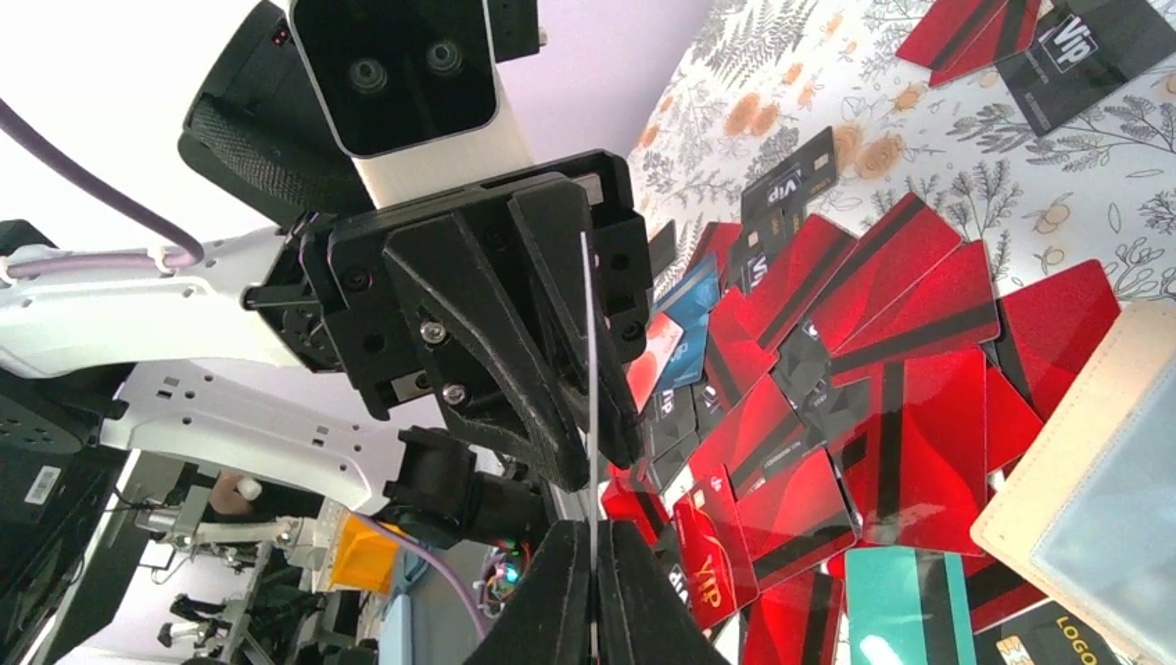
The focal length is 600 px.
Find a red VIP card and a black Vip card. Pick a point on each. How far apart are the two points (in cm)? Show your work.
Red VIP card: at (1060, 315), depth ≈ 23.5 cm
Black Vip card: at (777, 197), depth ≈ 42.7 cm
Gap across the image ≈ 10.6 cm
Depth gap = 42.7 - 23.5 = 19.2 cm
Total distance = √(gap across the image² + depth gap²) = √(10.6² + 19.2²) = 21.9 cm
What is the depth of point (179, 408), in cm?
40.2
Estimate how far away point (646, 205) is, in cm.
61.7
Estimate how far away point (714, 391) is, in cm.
40.7
